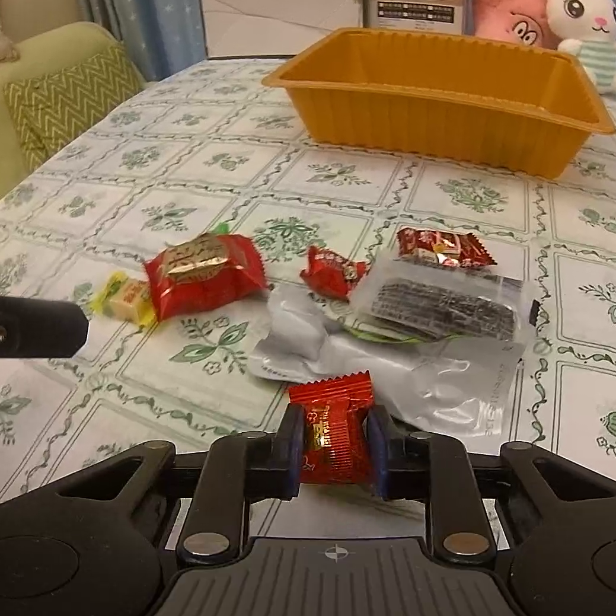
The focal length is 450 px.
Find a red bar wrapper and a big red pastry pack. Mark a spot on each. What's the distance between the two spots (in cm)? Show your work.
Red bar wrapper: at (444, 249), depth ≈ 22.9 cm
Big red pastry pack: at (204, 274), depth ≈ 21.2 cm
Difference in the image plane ≈ 12.3 cm
Depth difference = 22.9 - 21.2 = 1.7 cm
Straight-line distance = √(difference in the image plane² + depth difference²) = √(12.3² + 1.7²) = 12.4 cm
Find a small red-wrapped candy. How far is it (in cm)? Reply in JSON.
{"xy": [334, 433], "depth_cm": 13.1}
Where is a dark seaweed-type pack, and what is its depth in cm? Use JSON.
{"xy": [446, 310], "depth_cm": 19.4}
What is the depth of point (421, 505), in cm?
15.0
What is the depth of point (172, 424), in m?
0.181
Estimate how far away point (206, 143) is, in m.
0.383
